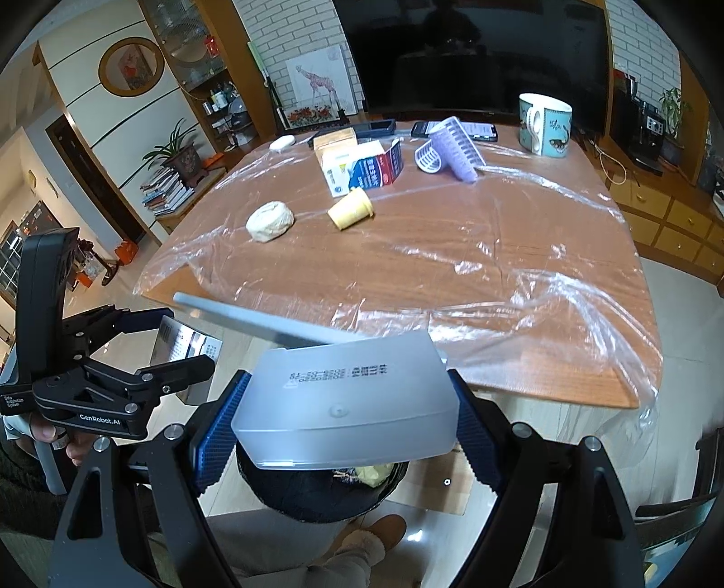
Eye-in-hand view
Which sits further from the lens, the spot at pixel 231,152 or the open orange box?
I can't find the open orange box in this picture.
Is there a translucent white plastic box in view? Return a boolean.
true
